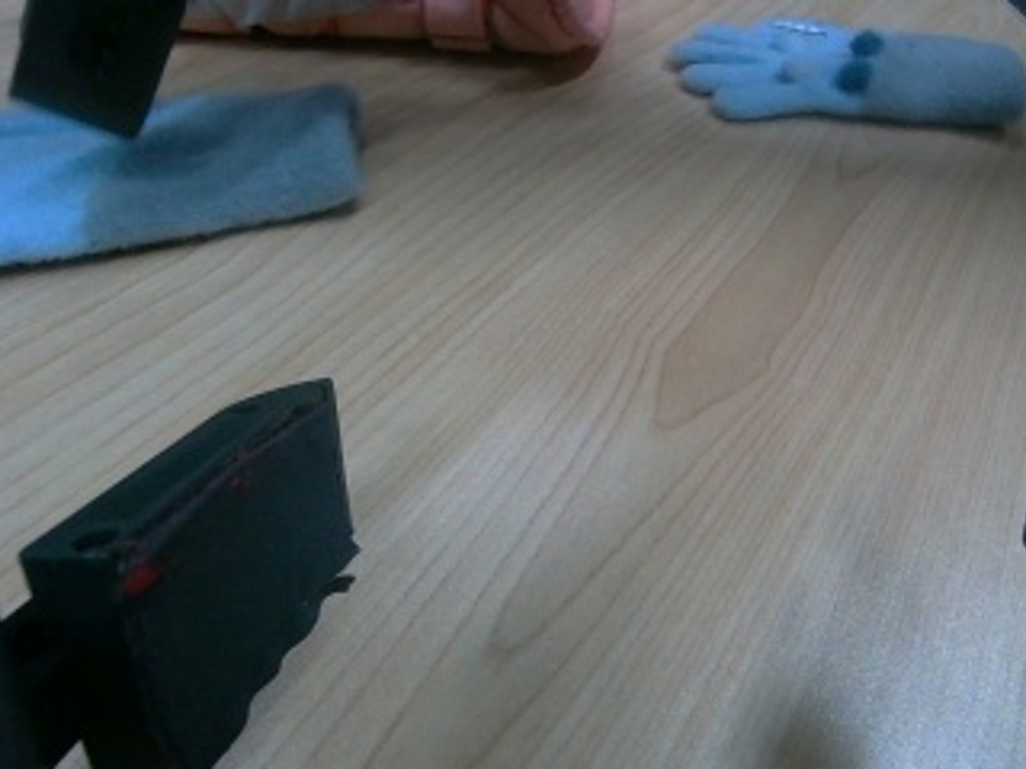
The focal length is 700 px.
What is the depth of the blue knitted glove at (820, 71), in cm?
26.1
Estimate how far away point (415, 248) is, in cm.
18.6
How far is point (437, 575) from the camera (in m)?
0.12
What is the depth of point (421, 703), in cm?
10.8
